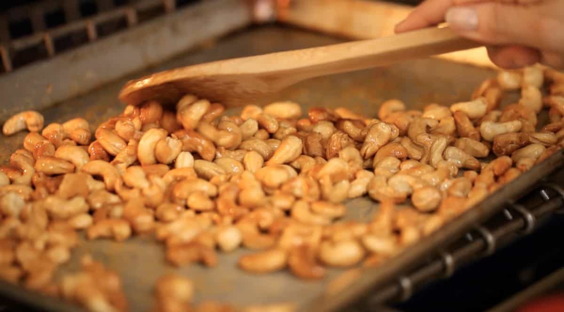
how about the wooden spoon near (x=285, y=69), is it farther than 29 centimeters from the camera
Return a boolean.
true
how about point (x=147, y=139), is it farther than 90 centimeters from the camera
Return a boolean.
false
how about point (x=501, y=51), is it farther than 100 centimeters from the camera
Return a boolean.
false
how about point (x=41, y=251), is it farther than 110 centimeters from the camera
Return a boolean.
false
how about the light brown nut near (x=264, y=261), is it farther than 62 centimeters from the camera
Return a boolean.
false
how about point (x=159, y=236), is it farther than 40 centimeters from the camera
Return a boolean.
true
